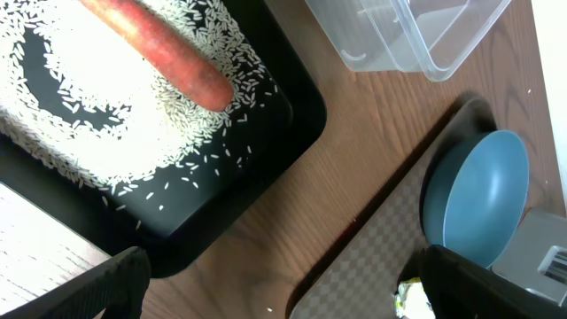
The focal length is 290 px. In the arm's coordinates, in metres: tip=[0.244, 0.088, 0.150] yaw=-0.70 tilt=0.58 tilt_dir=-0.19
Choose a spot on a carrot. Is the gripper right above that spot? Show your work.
Carrot: pixel (154, 39)
Where the gripper would land: (187, 169)
Gap right in the picture ≈ -0.021 m
Gap up in the picture ≈ 0.091 m
Picture right, in the arm's axes = (cos(yaw), sin(yaw)) = (cos(-0.70), sin(-0.70)) = (0.765, -0.644)
Picture up, in the arm's axes = (-sin(yaw), cos(yaw)) = (0.644, 0.765)
Move = gap right · picture right + gap up · picture up = -0.021 · (0.765, -0.644) + 0.091 · (0.644, 0.765) = (0.043, 0.083) m
Target = tip + move = (0.244, 0.088) + (0.043, 0.083) = (0.287, 0.171) m
Distance to move = √(0.043² + 0.083²) = 0.093 m
Lined up (within 0.02 m)? 0.093 ≥ 0.02, so no
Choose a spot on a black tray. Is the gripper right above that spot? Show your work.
Black tray: pixel (174, 239)
Where the gripper would land: (187, 169)
Gap right in the picture ≈ -0.014 m
Gap up in the picture ≈ -0.056 m
Picture right, in the arm's axes = (cos(yaw), sin(yaw)) = (cos(-0.70), sin(-0.70)) = (0.765, -0.644)
Picture up, in the arm's axes = (-sin(yaw), cos(yaw)) = (0.644, 0.765)
Move = gap right · picture right + gap up · picture up = -0.014 · (0.765, -0.644) + (-0.056) · (0.644, 0.765) = (-0.047, -0.034) m
Target = tip + move = (0.244, 0.088) + (-0.047, -0.034) = (0.197, 0.054) m
Distance to move = √((-0.047)² + (-0.034)²) = 0.058 m
Lined up (within 0.02 m)? 0.058 ≥ 0.02, so no
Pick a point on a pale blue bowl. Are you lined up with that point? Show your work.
Pale blue bowl: pixel (477, 187)
Where the gripper would land: (187, 169)
Gap right in the picture ≈ 0.414 m
Gap up in the picture ≈ -0.067 m
Picture right, in the arm's axes = (cos(yaw), sin(yaw)) = (cos(-0.70), sin(-0.70)) = (0.765, -0.644)
Picture up, in the arm's axes = (-sin(yaw), cos(yaw)) = (0.644, 0.765)
Move = gap right · picture right + gap up · picture up = 0.414 · (0.765, -0.644) + (-0.067) · (0.644, 0.765) = (0.274, -0.318) m
Target = tip + move = (0.244, 0.088) + (0.274, -0.318) = (0.518, -0.230) m
Distance to move = √(0.274² + (-0.318)²) = 0.420 m
Lined up (within 0.02 m)? 0.420 ≥ 0.02, so no
